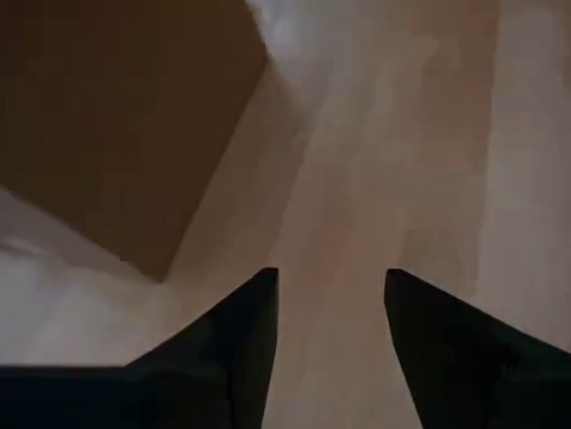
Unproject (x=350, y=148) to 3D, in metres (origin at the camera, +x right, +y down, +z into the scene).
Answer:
(0.048, -0.049, 0.287)

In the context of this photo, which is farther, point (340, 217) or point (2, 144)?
point (340, 217)

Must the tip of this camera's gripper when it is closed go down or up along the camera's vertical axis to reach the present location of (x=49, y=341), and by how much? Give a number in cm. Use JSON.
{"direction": "down", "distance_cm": 7.6}

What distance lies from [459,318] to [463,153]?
0.670 feet

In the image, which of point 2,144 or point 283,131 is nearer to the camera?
point 2,144

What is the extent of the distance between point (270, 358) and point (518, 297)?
158 millimetres

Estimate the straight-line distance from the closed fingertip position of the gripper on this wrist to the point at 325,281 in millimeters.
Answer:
131

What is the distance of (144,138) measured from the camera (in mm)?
247

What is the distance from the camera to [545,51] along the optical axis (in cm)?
26.9

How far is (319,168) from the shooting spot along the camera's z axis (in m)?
0.29

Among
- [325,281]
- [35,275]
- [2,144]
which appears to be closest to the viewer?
[2,144]

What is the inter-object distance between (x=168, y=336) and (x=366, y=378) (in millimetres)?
135

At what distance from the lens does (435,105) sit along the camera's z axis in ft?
0.92

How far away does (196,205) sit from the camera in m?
0.31

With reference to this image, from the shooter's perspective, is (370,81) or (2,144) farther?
(370,81)

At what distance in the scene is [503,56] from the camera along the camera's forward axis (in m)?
0.28

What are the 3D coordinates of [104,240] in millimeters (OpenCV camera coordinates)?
(-108, 15, 230)

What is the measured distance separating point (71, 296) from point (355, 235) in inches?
9.09

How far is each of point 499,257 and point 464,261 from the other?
18mm

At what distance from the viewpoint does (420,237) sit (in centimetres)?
22.9

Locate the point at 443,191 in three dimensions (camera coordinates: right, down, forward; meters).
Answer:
(0.099, -0.015, 0.240)

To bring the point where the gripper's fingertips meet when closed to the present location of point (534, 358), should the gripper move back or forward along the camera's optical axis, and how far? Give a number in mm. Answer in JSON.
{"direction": "back", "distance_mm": 51}

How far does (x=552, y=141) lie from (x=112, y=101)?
0.860 feet

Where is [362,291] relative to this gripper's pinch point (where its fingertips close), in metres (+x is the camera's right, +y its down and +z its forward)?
(0.033, 0.025, 0.117)

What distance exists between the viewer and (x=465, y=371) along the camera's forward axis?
0.211ft

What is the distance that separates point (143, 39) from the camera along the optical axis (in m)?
0.23

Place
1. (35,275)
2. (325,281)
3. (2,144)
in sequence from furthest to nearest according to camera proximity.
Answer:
(35,275) → (325,281) → (2,144)
